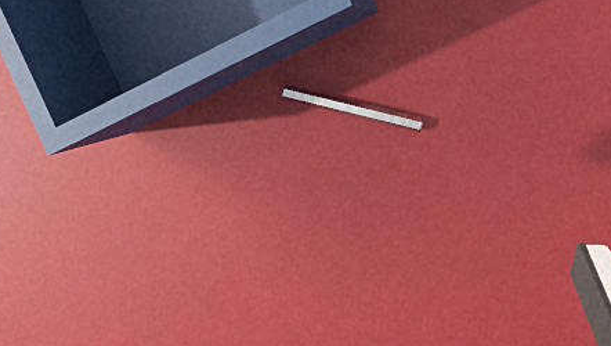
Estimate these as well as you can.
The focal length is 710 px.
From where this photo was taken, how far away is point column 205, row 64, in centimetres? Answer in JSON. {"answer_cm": 15.9}
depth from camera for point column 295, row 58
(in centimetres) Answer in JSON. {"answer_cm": 19.5}
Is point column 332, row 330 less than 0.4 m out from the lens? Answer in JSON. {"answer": true}
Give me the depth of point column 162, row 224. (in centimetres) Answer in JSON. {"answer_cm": 21.5}
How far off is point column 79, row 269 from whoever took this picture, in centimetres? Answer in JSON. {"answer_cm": 22.4}
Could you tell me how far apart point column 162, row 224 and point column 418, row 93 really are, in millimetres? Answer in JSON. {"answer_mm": 85}
